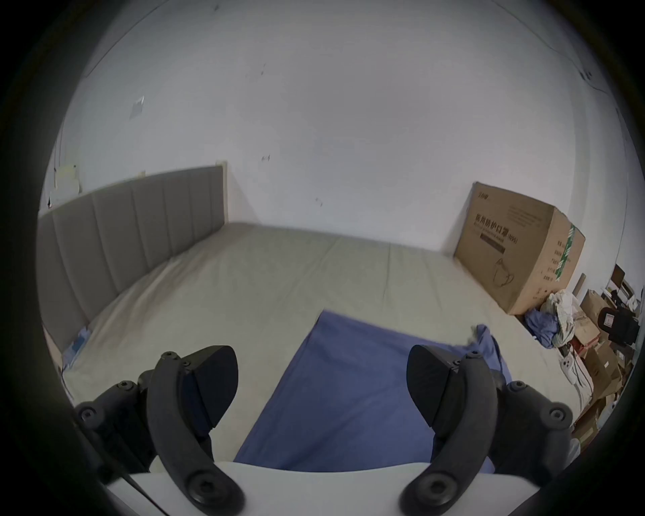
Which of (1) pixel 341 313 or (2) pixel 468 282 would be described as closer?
(1) pixel 341 313

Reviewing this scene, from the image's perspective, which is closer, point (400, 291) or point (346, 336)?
point (346, 336)

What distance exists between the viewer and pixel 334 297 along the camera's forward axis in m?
0.576

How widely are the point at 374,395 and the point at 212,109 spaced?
153.5 centimetres

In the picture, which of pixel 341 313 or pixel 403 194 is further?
pixel 403 194

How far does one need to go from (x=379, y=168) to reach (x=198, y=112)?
122.3 centimetres

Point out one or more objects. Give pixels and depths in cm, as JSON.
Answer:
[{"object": "shirt", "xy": [352, 395], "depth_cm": 30.4}]

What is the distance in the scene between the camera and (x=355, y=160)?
0.934 metres

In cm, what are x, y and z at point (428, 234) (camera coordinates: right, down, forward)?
(65.7, -15.0, 107.1)

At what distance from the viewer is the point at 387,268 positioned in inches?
31.12

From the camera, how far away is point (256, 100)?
0.802m

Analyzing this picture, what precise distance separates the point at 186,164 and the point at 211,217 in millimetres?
526

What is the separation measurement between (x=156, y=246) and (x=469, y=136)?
1695 millimetres

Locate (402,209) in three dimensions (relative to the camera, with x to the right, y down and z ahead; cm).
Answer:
(46.5, -28.6, 102.4)

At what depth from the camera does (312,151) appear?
933 millimetres

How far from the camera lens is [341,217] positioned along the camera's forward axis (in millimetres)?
1086

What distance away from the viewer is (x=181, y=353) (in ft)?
1.032

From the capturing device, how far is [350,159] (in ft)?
3.068
